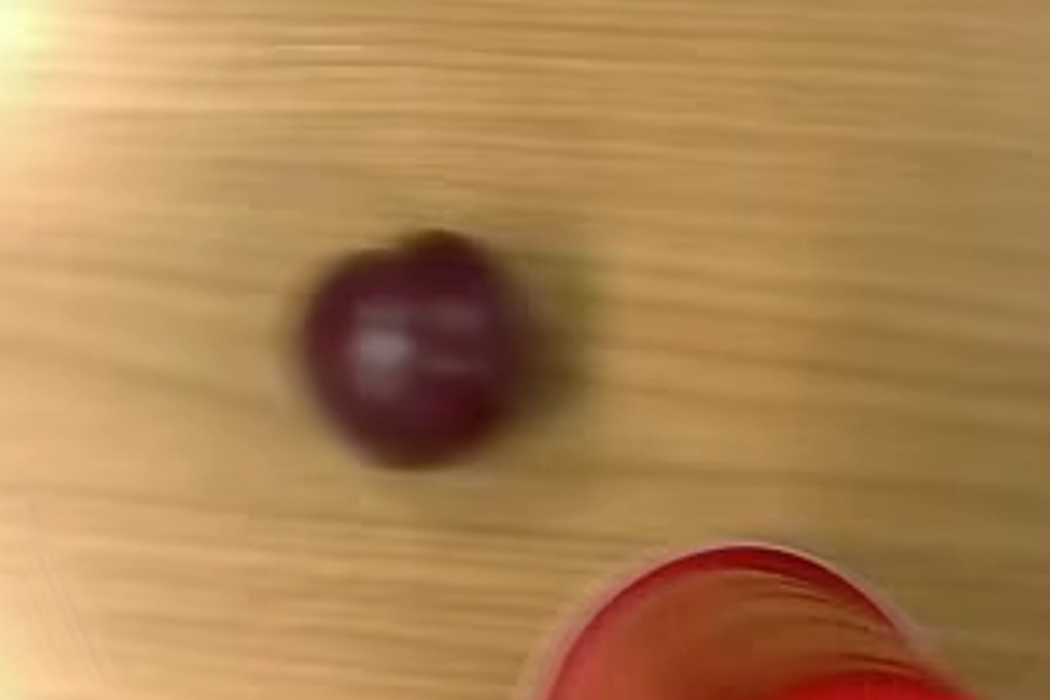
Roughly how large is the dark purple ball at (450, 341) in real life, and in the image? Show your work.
Real size ≈ 4.5 cm
Edges: (313, 385), (524, 318)
Size in pixels = sqrt((524 - 313)^2 + (385 - 318)^2) = 221 px
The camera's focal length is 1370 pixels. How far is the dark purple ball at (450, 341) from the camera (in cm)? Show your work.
Depth = focal length * real size / size in pixels = 1370 * 4.5 / 221 = 27.9 cm
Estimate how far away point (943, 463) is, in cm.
30.8
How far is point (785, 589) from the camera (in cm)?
28.1
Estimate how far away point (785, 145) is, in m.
0.328
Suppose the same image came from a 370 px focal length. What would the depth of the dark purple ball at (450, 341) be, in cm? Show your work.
Depth = focal length * real size / size in pixels = 370 * 4.5 / 221 = 7.5 cm
